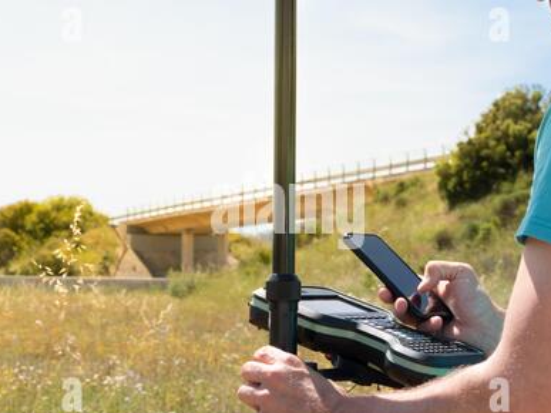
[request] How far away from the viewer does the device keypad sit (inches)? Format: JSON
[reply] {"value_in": 44}
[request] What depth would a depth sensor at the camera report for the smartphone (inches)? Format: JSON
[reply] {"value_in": 48}
